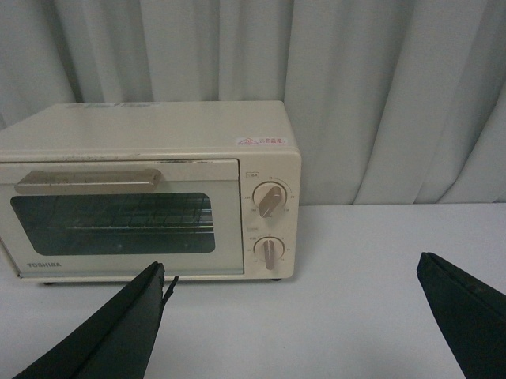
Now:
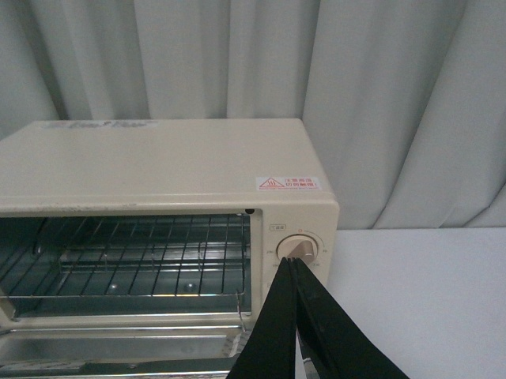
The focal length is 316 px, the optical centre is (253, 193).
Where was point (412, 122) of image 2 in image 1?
[379, 104]
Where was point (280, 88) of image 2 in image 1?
[263, 74]
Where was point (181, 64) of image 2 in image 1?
[179, 53]
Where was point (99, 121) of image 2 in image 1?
[110, 103]
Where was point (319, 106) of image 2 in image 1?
[297, 89]
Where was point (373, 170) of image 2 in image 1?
[348, 147]
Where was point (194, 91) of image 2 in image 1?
[191, 77]
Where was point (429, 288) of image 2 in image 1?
[398, 250]
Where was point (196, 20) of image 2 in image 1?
[191, 16]
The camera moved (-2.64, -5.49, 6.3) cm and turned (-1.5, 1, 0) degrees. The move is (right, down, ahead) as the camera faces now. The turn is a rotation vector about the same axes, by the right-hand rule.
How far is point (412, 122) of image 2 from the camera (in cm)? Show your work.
Match in image 1: (379, 104)
Lens distortion: small
Without the rotation = (379, 104) rotated by (1.5, -1, 0) degrees = (374, 96)
Shift in x = 374 - 412 = -38 px
Pixels from centre = 374 - 253 = 121 px
Depth = (focal length × move right - pixels from centre × move ahead) / shift = (316 × (-2.64) - 121 × 6.3) / (-38) = (-834.24 - 762.3) / (-38) = -1596.54 / (-38) = 42.0 cm
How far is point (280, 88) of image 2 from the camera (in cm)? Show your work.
Match in image 1: (263, 74)
Lens distortion: small
Without the rotation = (263, 74) rotated by (1.5, -1, 0) degrees = (258, 65)
Shift in y = 65 - 88 = -23 px
Pixels from centre = 65 - 193 = -128 px
Depth = (focal length × move down - pixels from centre × move ahead) / shift = (316 × (-5.49) - (-128) × 6.3) / (-23) = (-1734.84 - (-806.4)) / (-23) = -928.44 / (-23) = 40.4 cm
